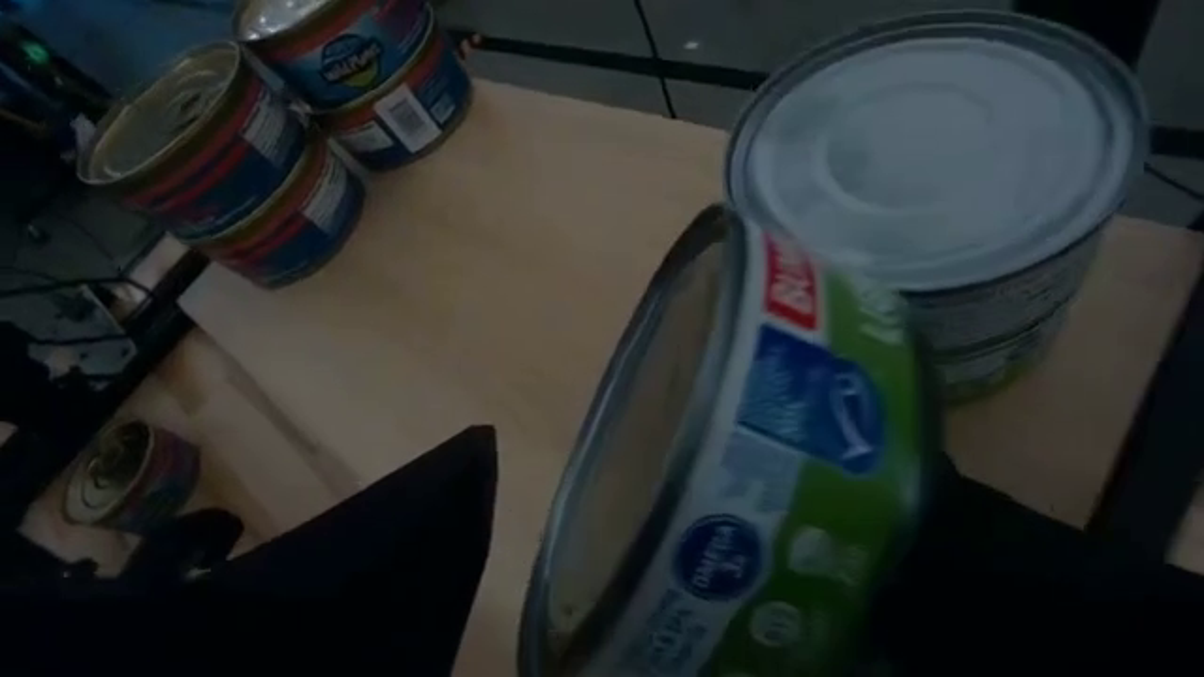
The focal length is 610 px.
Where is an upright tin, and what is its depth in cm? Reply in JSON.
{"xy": [960, 170], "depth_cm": 13.4}
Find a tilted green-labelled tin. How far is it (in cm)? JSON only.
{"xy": [791, 452], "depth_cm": 7.0}
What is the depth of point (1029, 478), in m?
0.152
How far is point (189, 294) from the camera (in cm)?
33.5
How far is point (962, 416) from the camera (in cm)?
16.4
